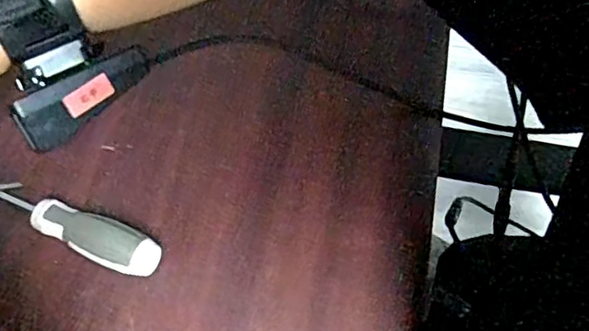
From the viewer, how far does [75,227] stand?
1.274 ft

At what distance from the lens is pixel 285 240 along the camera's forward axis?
403mm

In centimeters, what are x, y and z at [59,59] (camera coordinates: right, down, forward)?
(-11.5, -5.2, 28.9)

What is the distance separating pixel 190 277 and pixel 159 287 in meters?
0.02

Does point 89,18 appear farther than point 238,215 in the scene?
No

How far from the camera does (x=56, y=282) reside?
0.39 metres

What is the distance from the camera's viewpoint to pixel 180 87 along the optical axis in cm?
44.3

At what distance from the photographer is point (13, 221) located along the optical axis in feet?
1.36

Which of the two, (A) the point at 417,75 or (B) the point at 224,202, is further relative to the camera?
(B) the point at 224,202

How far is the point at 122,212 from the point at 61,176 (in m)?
0.06

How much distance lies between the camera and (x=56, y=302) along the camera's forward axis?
388 mm

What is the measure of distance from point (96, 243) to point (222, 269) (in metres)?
0.08

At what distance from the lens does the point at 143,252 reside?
0.38 m

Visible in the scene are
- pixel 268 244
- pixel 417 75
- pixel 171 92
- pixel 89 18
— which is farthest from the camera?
pixel 171 92

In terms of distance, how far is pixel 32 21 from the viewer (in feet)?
0.84

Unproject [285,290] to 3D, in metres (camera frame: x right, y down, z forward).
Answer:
(-0.005, 0.080, 0.389)

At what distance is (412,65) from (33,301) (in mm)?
283

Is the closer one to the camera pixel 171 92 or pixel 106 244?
pixel 106 244

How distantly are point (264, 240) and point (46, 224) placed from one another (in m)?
0.14

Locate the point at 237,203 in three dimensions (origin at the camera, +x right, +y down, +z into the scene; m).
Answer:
(-0.039, 0.026, 0.412)

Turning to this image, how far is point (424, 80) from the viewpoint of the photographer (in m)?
0.36

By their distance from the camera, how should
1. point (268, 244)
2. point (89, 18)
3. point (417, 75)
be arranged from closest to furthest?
point (89, 18), point (417, 75), point (268, 244)

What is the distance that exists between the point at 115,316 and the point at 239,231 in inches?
3.69
